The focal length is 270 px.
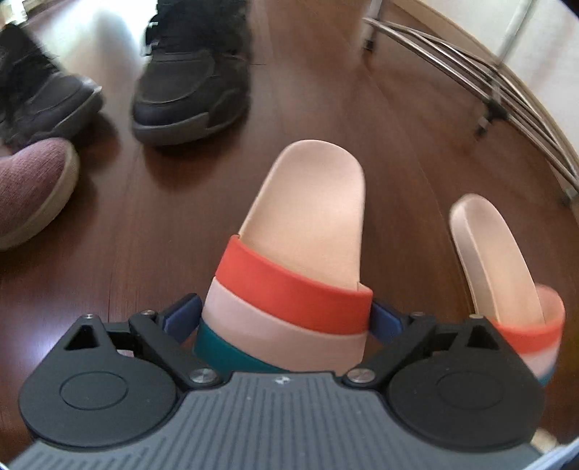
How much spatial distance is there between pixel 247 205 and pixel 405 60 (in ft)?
1.357

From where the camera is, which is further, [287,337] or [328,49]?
[328,49]

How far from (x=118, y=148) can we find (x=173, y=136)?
0.080 meters

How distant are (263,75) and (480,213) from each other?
295 millimetres

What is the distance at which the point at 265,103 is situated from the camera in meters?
0.270

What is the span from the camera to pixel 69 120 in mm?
191

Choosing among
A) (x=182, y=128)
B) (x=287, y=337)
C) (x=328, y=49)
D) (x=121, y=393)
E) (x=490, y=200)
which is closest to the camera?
(x=121, y=393)

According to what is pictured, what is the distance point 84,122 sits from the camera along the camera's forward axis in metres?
0.204

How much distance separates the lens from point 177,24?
0.182 metres

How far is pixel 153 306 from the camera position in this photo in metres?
0.168

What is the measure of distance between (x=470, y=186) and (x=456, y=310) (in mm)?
152

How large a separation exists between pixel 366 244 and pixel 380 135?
13.6 centimetres

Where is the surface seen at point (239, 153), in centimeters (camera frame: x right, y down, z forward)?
(-4.0, -7.1, 23.4)

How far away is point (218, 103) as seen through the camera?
0.686ft

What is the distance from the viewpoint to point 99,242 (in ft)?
0.605

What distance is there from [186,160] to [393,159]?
19.9 cm

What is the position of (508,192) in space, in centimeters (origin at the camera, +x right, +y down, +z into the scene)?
(29.6, -5.3, 26.3)

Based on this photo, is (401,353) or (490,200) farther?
(490,200)

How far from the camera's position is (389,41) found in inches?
16.31

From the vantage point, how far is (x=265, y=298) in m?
0.107

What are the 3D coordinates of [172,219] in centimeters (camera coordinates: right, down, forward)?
(-8.7, -1.0, 19.9)

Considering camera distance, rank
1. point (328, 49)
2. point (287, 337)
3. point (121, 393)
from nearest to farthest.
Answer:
point (121, 393) → point (287, 337) → point (328, 49)

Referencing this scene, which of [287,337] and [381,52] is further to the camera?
[381,52]
